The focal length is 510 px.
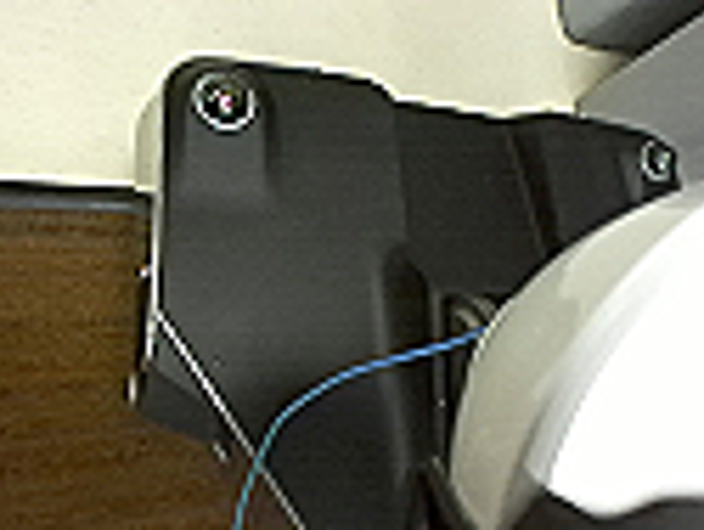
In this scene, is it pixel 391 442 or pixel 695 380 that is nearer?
pixel 695 380

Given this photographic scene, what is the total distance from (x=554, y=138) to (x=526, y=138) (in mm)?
33

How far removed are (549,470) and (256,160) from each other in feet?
1.289

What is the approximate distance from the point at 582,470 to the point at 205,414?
1.158 ft

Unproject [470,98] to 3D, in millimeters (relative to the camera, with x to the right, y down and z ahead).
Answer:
(216, -303, 919)

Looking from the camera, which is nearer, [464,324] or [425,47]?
[464,324]

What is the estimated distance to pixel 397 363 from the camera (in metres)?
0.433

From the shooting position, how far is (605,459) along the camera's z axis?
0.140m

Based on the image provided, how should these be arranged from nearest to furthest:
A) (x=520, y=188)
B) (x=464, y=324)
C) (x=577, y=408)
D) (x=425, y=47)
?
(x=577, y=408), (x=464, y=324), (x=520, y=188), (x=425, y=47)

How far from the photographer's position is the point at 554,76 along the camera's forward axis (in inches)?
38.81

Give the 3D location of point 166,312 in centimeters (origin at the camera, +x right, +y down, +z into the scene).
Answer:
(-14.6, 3.8, 41.1)

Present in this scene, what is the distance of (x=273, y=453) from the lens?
39.6 cm

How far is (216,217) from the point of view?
446 mm

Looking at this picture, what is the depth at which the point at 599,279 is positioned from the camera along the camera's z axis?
0.496 ft

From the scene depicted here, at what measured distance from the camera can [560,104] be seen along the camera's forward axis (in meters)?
0.980

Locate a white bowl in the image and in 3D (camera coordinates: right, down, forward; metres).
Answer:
(695, 369), at (0.101, 0.031, 0.146)

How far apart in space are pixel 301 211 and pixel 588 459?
364mm

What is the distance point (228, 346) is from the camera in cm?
41.5
